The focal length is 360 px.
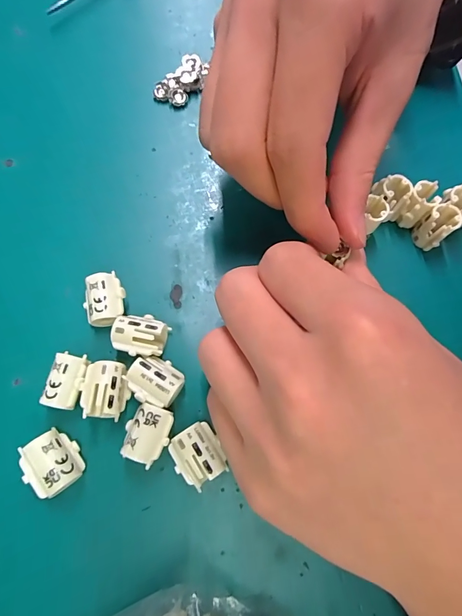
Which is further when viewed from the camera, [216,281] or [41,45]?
[41,45]

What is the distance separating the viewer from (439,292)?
0.182 m

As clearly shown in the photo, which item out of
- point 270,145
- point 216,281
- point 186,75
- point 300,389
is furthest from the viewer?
point 186,75

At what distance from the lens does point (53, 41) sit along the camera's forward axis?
0.219 meters

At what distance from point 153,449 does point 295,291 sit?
8.4 centimetres

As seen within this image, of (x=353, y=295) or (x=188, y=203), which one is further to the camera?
(x=188, y=203)

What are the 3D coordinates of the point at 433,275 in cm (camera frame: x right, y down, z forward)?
(10.6, -1.7, 18.6)

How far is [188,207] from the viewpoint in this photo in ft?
0.622

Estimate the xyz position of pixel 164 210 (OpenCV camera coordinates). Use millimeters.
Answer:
(-35, -52, 189)

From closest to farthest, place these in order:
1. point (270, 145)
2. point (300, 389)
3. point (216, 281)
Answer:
point (300, 389) → point (270, 145) → point (216, 281)

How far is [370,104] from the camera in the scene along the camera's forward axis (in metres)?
0.138

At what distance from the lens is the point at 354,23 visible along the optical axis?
0.348 feet

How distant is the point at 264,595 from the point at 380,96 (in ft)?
0.650

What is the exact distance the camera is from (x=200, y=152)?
20.1 centimetres

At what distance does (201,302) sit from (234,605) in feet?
0.401

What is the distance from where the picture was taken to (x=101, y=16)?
0.228 m

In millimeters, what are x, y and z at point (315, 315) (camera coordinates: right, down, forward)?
(24, 2, 102)

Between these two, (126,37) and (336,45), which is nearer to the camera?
(336,45)

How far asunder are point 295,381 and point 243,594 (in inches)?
3.90

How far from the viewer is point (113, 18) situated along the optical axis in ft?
0.754

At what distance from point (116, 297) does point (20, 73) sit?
15.9 cm

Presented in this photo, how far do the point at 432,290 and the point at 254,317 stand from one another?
0.387 ft

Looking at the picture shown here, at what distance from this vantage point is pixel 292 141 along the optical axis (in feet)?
0.392
